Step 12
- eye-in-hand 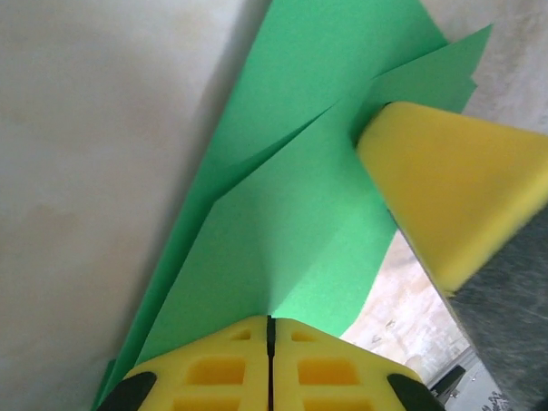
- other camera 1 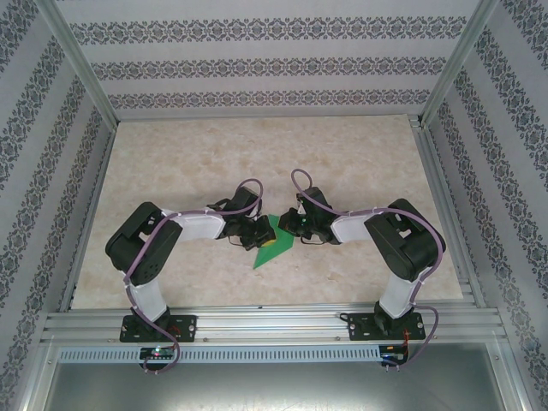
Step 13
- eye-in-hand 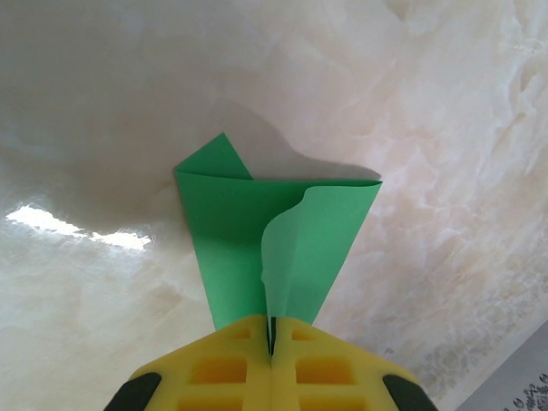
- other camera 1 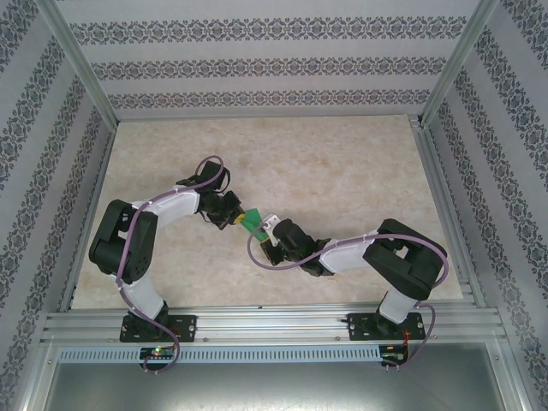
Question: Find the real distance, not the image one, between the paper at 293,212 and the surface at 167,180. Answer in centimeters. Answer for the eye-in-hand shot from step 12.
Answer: 3.4cm.

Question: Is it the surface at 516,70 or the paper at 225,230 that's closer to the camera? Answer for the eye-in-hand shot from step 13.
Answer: The paper at 225,230.

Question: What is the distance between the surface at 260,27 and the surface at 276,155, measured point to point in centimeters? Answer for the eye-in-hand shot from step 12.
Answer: 2.5cm.

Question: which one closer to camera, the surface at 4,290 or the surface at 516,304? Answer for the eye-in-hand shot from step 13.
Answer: The surface at 4,290.

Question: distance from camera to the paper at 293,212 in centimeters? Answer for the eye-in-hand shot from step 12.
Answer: 8.6cm.

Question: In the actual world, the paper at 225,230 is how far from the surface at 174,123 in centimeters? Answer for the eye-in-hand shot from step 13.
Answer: 3.7cm.

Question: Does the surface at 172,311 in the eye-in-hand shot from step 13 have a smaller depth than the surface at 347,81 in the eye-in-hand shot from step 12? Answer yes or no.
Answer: No.

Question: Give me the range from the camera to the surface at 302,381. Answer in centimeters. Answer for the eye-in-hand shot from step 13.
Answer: 7.2cm.

